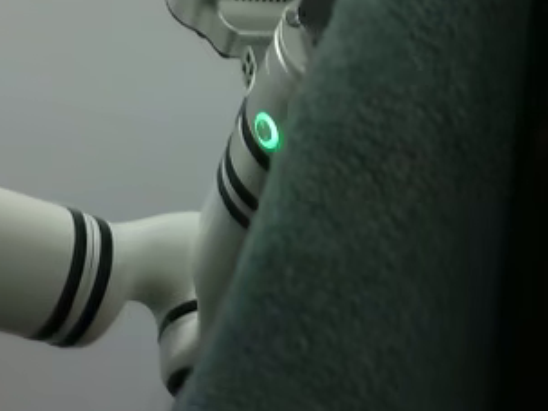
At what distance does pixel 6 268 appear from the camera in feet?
1.523

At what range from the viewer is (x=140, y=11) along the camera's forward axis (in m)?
0.754

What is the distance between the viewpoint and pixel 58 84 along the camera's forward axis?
0.732 meters

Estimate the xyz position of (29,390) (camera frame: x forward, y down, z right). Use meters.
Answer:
(0.710, 0.118, -0.156)

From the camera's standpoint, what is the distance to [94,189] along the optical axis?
2.407 feet

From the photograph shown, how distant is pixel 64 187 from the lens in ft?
2.387

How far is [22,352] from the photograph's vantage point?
0.711m

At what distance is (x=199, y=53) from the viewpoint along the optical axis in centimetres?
76.3

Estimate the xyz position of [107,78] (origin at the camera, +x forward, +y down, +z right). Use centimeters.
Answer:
(74.2, -8.6, -11.3)

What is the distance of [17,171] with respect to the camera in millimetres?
719

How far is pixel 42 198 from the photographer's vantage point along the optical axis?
0.722 metres

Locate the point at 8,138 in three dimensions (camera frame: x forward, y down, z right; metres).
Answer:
(0.719, -0.044, -0.173)
